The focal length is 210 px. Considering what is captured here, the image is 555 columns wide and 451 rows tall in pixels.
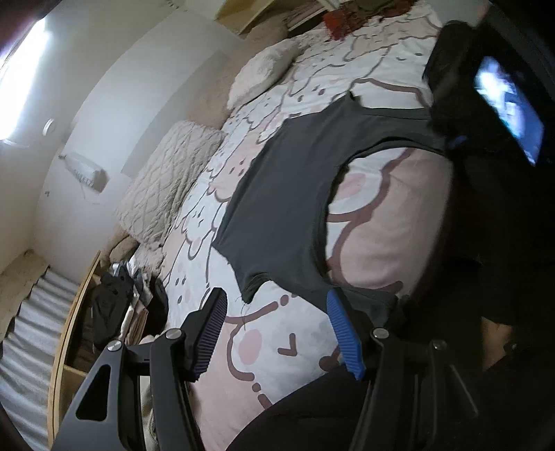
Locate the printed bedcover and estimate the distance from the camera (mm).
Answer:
[278, 347], 211 mm

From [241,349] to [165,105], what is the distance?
148.7 cm

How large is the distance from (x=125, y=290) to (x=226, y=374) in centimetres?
41.6

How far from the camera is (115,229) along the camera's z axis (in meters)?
0.926

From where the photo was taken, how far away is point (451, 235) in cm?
16.9

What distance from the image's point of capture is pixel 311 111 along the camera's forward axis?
0.404 m

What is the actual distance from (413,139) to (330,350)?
0.824 feet

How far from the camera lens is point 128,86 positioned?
2.906 ft

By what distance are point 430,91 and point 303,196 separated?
261 mm

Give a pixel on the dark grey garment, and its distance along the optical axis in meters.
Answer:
(278, 208), 0.332 meters

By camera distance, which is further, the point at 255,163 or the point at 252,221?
the point at 255,163

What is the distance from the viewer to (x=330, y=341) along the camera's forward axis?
178 mm

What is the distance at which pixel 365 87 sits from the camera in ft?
0.960

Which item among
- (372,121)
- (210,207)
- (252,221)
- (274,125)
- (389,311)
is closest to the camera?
(389,311)

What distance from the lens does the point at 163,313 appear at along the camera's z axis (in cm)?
52.2

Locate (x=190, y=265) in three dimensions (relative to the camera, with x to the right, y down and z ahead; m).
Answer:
(-0.231, 0.080, 0.542)

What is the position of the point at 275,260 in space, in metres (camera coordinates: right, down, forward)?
(0.000, 0.032, 0.280)

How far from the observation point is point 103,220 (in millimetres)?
1087

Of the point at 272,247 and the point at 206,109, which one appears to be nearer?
the point at 272,247
